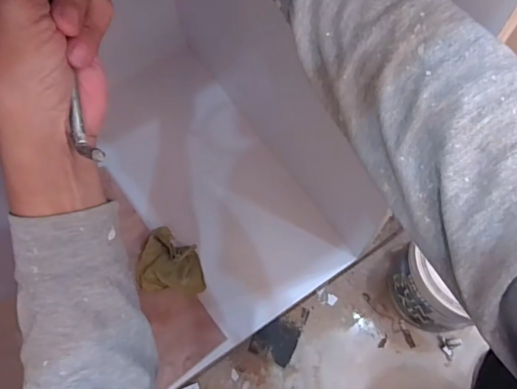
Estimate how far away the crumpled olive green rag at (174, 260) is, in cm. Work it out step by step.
Edges: (136, 267), (202, 268)
Real size: about 11.2 cm
Size in the image = sqrt((202 - 136)^2 + (268 - 267)^2) = 66 px
Focal length: about 410 px
Depth = focal length * real size / size in the image = 410 * 11.2 / 66 = 69.6 cm
